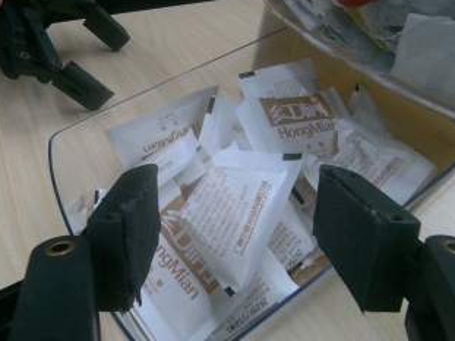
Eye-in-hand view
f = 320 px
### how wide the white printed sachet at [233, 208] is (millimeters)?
41

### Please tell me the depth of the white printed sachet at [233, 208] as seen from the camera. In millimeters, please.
143

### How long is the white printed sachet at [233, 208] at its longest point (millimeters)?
60

